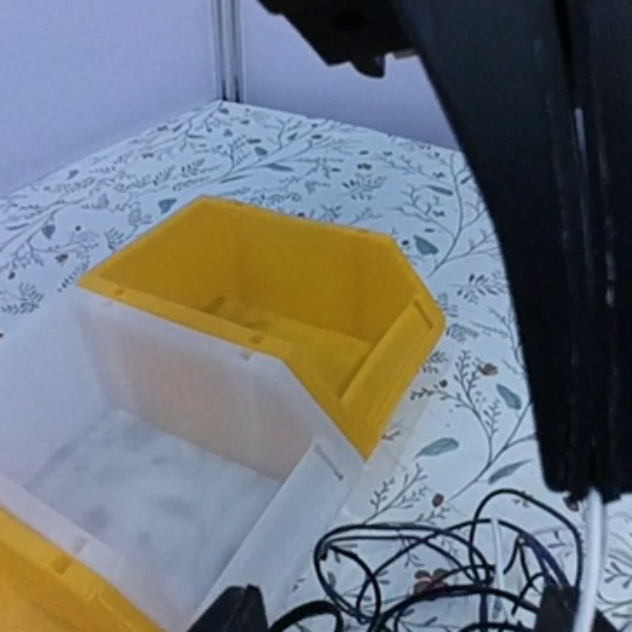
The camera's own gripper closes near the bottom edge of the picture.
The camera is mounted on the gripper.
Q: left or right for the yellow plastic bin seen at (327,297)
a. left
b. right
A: a
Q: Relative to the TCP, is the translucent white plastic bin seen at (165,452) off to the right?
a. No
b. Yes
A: a
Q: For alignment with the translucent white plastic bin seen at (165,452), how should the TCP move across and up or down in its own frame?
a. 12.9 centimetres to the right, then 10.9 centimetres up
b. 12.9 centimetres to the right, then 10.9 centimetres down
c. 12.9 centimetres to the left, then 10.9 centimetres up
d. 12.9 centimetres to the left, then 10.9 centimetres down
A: d
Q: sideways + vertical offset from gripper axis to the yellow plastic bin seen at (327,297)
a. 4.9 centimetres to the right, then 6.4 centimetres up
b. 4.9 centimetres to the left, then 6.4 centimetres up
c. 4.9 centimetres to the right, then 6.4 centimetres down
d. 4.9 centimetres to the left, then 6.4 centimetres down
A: d
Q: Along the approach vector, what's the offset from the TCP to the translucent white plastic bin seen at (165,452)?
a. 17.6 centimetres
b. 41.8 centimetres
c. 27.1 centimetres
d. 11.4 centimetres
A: a
